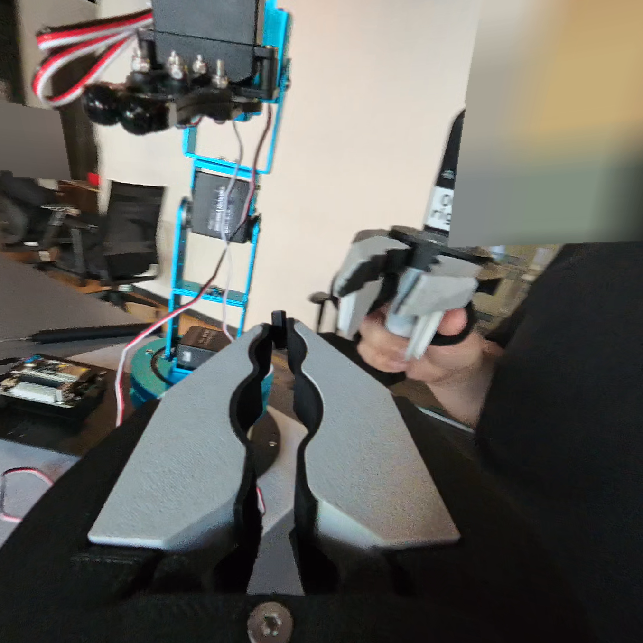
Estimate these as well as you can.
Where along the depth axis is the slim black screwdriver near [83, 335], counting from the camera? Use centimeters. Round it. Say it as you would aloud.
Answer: forty-six centimetres
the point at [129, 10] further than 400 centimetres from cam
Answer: no
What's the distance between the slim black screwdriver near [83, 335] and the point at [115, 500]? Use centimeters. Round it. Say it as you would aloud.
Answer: forty-seven centimetres
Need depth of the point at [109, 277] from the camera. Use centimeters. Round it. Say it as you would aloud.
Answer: two hundred forty-six centimetres
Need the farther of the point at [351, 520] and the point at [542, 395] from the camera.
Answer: the point at [542, 395]
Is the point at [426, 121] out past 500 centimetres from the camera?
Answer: no
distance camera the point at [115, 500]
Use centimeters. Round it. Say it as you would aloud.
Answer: six centimetres
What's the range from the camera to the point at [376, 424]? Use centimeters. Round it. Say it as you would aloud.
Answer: nine centimetres
